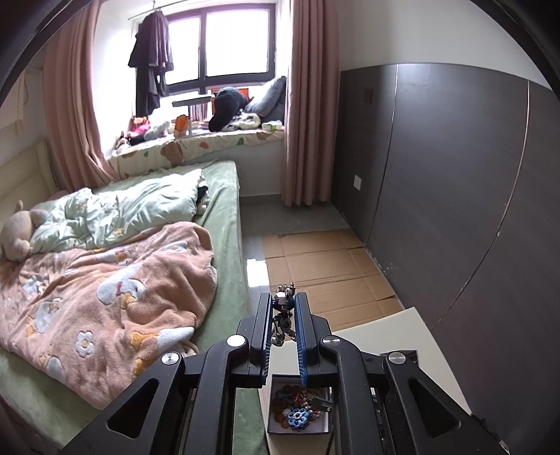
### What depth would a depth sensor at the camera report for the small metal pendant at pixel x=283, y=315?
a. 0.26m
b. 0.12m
b

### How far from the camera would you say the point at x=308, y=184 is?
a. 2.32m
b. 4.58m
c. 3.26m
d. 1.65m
d

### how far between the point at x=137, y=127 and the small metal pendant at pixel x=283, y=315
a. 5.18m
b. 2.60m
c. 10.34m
b

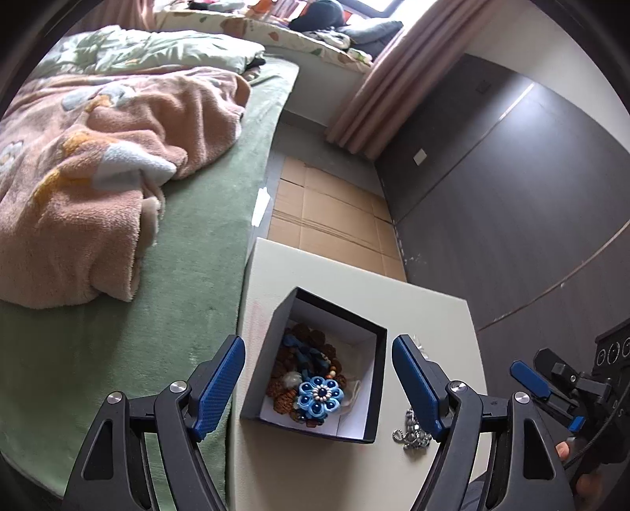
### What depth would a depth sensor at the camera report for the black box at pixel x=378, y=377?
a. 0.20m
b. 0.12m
a

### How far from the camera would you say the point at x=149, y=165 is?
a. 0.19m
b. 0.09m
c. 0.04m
a

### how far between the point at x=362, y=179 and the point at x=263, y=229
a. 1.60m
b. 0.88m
b

